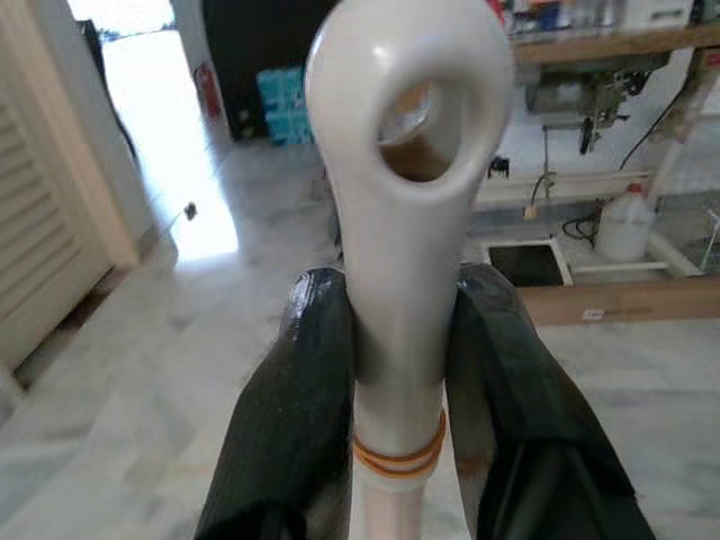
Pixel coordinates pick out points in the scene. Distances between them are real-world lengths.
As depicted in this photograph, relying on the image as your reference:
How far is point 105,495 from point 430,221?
1.039 metres

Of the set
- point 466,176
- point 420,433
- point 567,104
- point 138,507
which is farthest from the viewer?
point 567,104

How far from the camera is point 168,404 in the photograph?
1.036 meters

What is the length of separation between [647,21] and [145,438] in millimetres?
1368

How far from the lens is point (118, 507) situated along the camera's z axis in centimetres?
84.8

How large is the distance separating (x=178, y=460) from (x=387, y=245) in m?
0.999

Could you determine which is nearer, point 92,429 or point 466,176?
point 466,176

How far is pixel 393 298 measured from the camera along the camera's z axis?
0.077m

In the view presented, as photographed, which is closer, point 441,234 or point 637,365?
point 441,234

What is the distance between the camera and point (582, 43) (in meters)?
0.945

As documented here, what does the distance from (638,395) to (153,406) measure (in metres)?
1.048

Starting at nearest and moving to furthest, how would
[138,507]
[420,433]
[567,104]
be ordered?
1. [420,433]
2. [138,507]
3. [567,104]

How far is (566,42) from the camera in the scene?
963 mm

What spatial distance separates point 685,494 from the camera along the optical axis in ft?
2.702

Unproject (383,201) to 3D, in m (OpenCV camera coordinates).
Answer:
(0.003, -0.010, 0.066)

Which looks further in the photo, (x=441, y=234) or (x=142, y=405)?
(x=142, y=405)

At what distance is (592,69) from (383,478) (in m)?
1.178

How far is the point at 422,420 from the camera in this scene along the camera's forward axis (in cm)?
10.0

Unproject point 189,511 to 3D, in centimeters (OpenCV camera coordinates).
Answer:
(-31.7, 44.1, 83.2)

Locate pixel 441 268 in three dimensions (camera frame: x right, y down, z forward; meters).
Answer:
(0.013, 0.000, 0.075)

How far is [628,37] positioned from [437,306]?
1.117m

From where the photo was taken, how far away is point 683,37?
90.2 centimetres

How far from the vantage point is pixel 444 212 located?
0.068 meters
